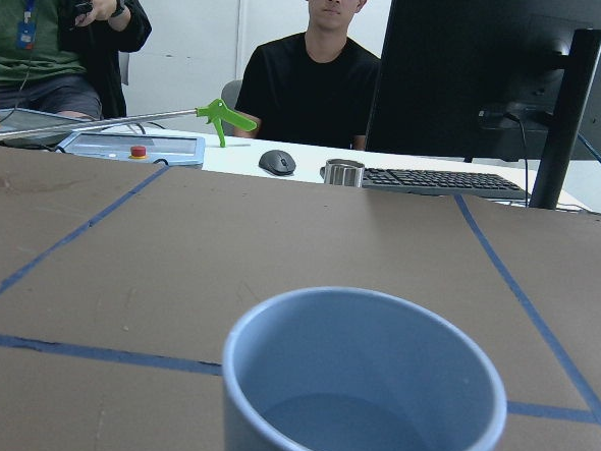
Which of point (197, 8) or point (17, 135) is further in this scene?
point (197, 8)

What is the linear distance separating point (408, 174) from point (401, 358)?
94.5 cm

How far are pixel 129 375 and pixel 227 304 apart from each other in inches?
3.67

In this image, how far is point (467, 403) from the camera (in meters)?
0.14

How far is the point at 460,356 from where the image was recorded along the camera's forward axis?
0.15m

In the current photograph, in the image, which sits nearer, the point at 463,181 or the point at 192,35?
the point at 463,181

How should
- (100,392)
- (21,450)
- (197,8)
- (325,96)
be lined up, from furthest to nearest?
(197,8) → (325,96) → (100,392) → (21,450)

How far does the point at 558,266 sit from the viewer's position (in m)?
0.47

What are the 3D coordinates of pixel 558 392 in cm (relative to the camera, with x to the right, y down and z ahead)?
(15.9, 10.3, 29.0)

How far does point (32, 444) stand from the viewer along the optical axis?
0.22m

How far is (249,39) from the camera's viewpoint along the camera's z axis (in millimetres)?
2415

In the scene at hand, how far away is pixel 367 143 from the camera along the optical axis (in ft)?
2.33

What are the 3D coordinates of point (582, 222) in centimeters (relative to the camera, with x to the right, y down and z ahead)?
(36.1, -0.4, 60.3)

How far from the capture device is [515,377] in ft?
0.98

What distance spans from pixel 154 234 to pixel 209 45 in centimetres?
222.3

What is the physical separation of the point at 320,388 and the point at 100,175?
505 millimetres

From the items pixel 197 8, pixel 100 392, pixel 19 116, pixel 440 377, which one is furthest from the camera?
pixel 197 8

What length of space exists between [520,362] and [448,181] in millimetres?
783

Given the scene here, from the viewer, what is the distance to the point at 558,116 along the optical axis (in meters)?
0.68

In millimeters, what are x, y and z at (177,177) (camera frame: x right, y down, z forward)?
(-161, -63, 617)

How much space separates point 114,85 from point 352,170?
1.34m

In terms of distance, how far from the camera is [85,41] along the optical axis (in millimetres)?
1618
